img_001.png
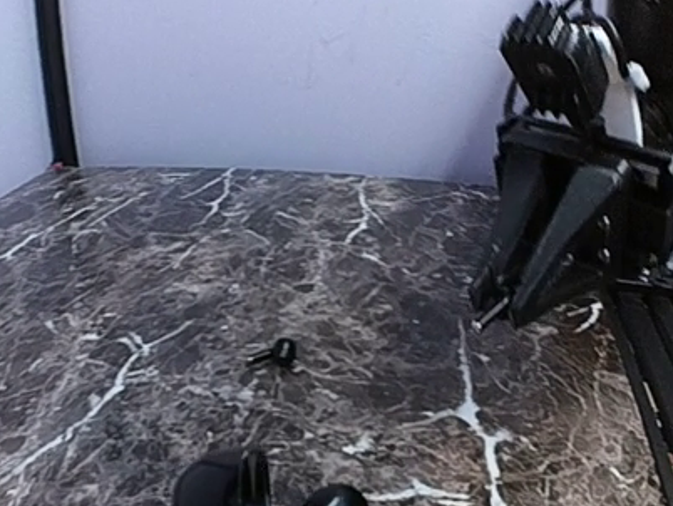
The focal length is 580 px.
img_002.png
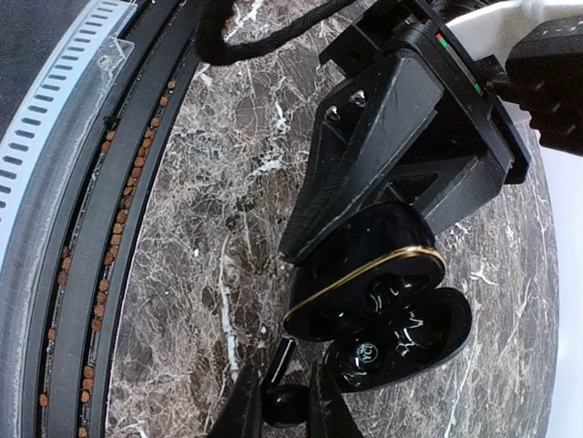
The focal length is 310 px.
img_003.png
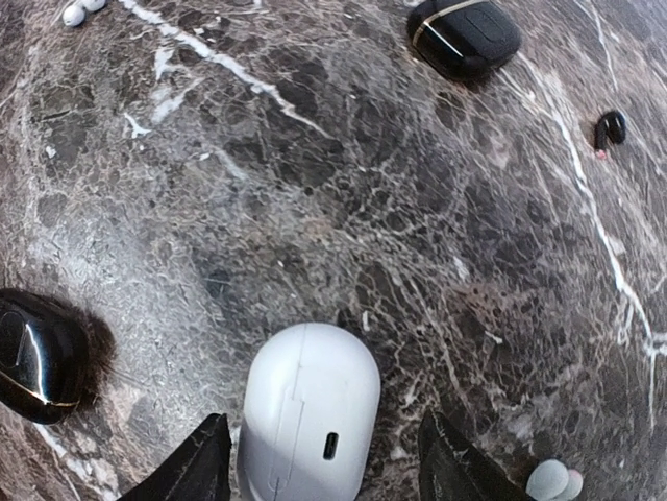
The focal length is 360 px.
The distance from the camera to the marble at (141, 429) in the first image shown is 0.304 meters.
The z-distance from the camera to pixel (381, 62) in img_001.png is 0.714 meters.
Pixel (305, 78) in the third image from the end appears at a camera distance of 0.741 meters.
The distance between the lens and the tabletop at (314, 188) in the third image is 0.127 meters.
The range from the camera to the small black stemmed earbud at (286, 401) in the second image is 0.078 meters.
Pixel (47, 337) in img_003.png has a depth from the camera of 0.093 meters.
